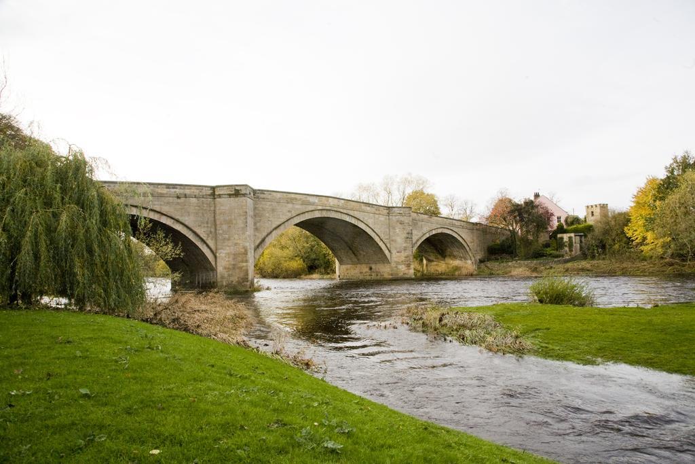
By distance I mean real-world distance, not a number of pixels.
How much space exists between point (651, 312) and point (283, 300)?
14813 millimetres

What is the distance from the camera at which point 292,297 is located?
23.5 metres

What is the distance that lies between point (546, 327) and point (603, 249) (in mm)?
36435

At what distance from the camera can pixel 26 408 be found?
13.2 ft

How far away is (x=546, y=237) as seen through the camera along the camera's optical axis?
57.8 metres

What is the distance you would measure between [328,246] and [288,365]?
3356 centimetres

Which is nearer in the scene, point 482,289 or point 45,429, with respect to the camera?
point 45,429

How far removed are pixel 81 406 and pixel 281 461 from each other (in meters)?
2.05

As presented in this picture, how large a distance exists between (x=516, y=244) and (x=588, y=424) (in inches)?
1899

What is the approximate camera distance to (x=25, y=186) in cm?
939

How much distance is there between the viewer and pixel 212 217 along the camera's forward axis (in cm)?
2475

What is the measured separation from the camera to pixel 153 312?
36.7 ft

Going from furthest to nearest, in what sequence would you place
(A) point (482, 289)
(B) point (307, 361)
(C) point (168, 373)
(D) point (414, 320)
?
(A) point (482, 289)
(D) point (414, 320)
(B) point (307, 361)
(C) point (168, 373)

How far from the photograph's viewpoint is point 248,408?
4477mm

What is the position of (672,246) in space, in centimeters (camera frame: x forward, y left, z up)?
(3030, -2181, -96)

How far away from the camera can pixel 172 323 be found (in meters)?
10.5

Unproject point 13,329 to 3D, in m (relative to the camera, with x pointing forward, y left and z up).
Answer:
(6.47, 4.79, -1.40)

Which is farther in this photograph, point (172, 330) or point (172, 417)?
point (172, 330)

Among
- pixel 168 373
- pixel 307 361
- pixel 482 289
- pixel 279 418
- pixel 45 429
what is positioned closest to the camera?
pixel 45 429

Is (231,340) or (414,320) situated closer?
(231,340)

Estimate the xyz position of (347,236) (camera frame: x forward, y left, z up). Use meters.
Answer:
(38.19, 0.03, -0.40)

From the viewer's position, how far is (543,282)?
52.0 ft

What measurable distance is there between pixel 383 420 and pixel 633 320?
8.20 meters
